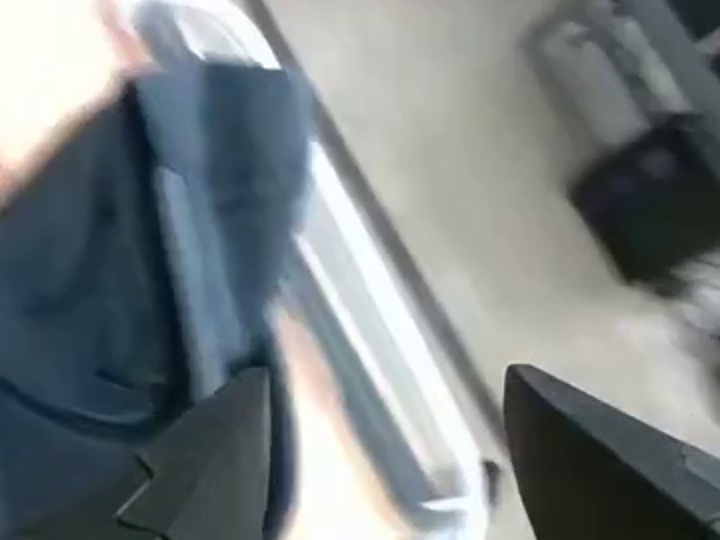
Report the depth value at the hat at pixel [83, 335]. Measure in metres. I'd say 0.276 metres.
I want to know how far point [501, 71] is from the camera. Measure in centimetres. Roughly 266.3 centimetres.
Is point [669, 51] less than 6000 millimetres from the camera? Yes.
